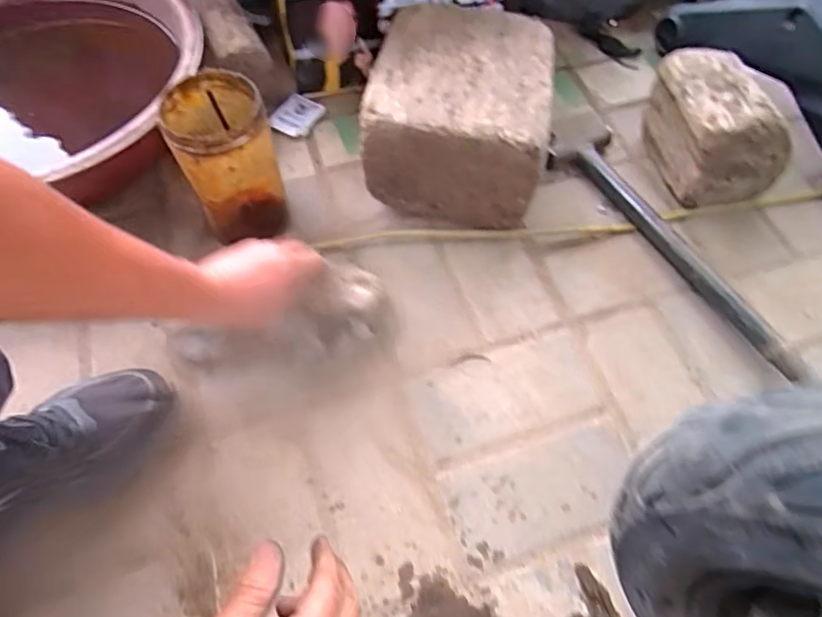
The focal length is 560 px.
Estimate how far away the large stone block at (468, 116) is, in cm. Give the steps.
Edges: (457, 5), (457, 224)
Real size ~ 26.0 cm
Apparent size = 224 - 5 = 219 px
Depth = focal length * real size / apparent size = 560 * 26.0 / 219 = 66.5 cm
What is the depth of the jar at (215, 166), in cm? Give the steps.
Edges: (193, 75), (267, 238)
Real size ~ 19.5 cm
Apparent size = sqrt((267 - 193)**2 + (238 - 75)**2) = 179 px
Depth = focal length * real size / apparent size = 560 * 19.5 / 179 = 61.0 cm
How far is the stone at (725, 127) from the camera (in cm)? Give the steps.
Edges: (710, 49), (710, 205)
Real size ~ 18.9 cm
Apparent size = 205 - 49 = 156 px
Depth = focal length * real size / apparent size = 560 * 18.9 / 156 = 67.8 cm
